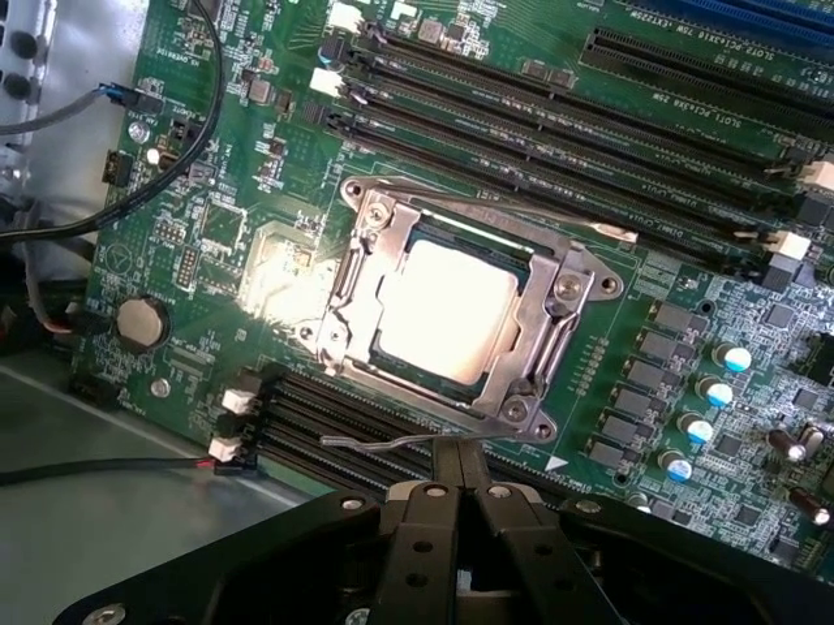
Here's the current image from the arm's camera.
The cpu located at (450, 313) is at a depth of 17.5 centimetres.
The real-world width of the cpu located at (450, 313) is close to 3.9 centimetres.
